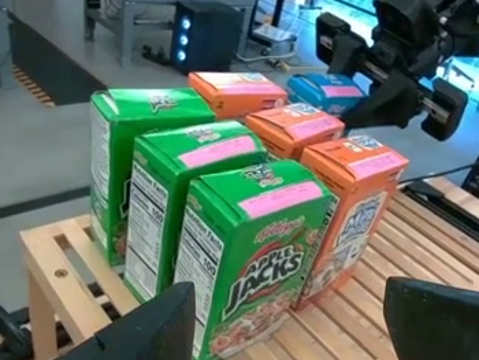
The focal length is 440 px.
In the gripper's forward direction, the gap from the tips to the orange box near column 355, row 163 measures 17.9 cm.
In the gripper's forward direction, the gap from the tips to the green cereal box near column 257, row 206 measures 11.2 cm.
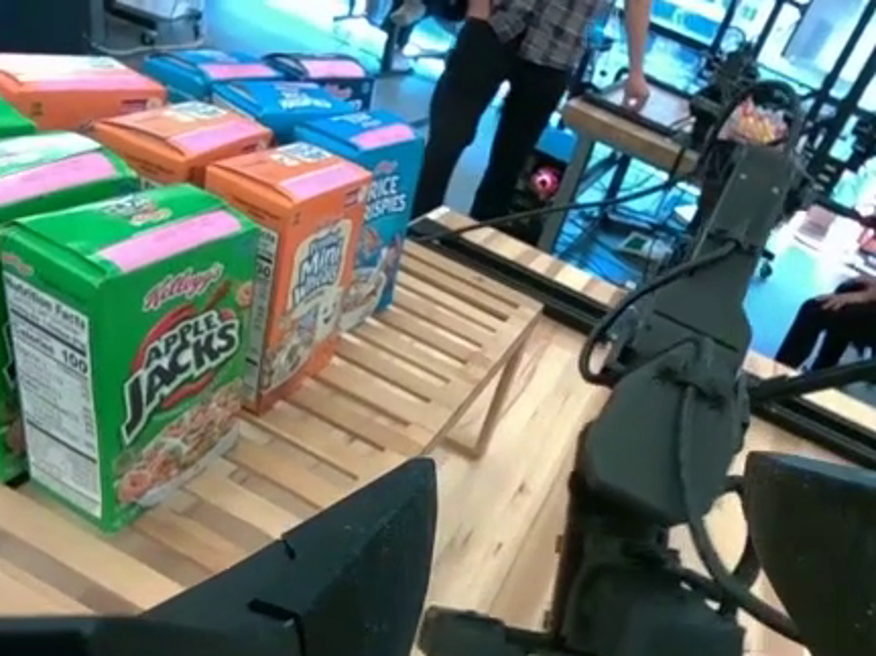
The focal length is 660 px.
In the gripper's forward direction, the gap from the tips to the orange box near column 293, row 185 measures 19.5 cm.
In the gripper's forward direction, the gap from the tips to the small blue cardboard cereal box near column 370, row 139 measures 27.8 cm.
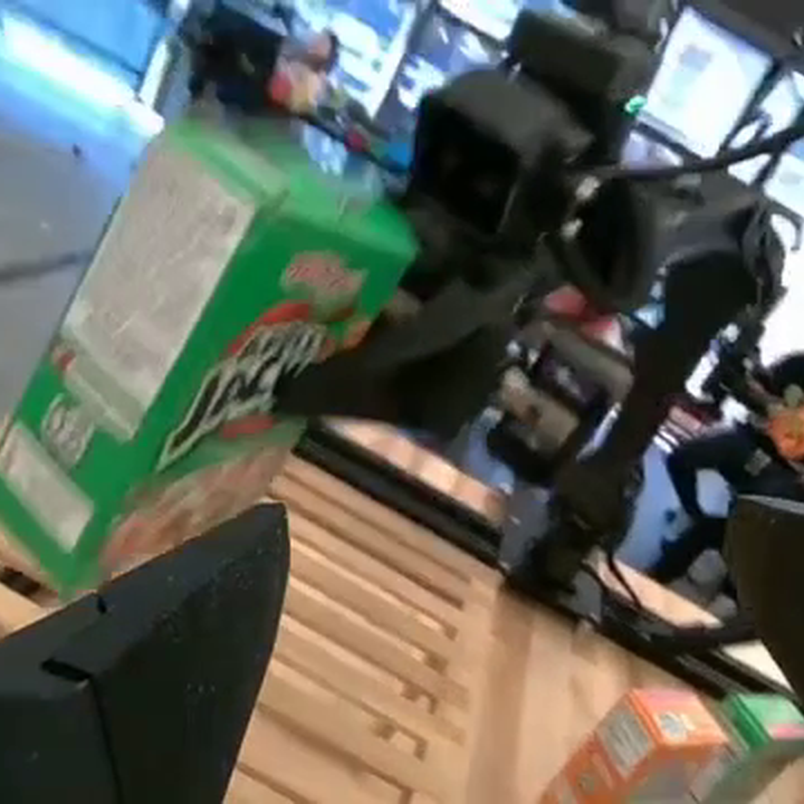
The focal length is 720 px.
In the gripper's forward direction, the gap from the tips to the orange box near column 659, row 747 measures 26.2 cm.
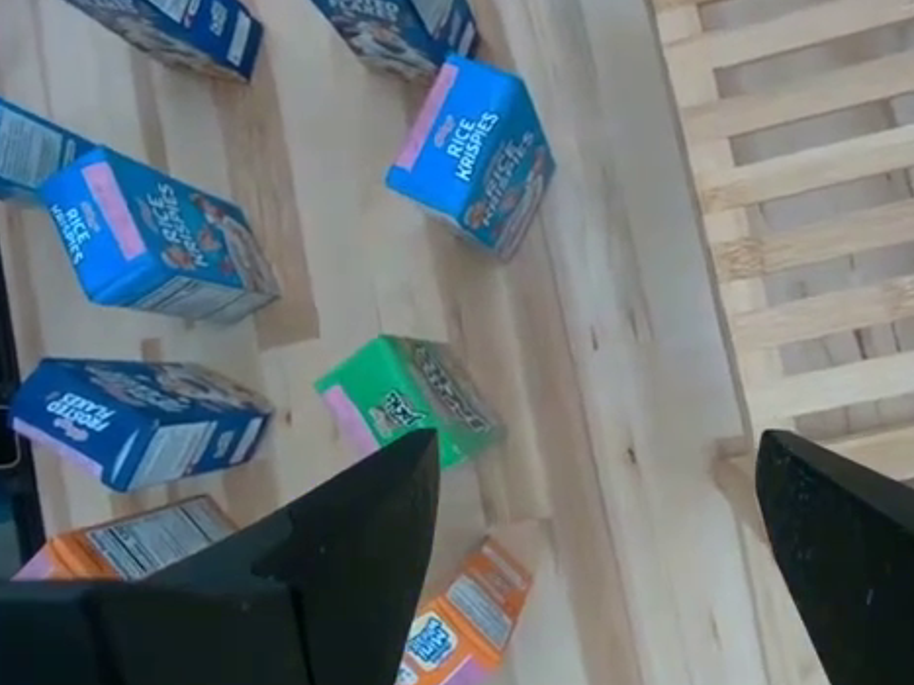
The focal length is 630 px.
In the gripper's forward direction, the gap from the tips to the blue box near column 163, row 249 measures 22.8 cm.
